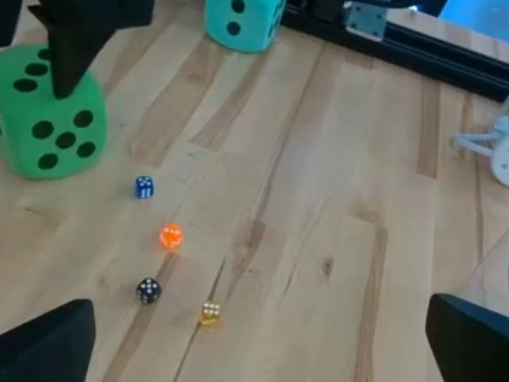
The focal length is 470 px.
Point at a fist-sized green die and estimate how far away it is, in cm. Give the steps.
Pixel: (49, 128)
Endpoints: (26, 45), (67, 176)
Apparent size = sqrt((67 - 26)**2 + (176 - 45)**2) = 137 px
Real size ~ 10.3 cm
Distance from the camera = focal length * real size / apparent size = 470 * 10.3 / 137 = 35.3 cm
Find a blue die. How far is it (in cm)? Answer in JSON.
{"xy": [142, 182], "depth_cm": 39.5}
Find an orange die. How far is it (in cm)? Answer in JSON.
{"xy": [171, 233], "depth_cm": 37.0}
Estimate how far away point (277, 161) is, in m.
0.460
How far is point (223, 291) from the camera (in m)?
0.360
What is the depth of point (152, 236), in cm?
37.9
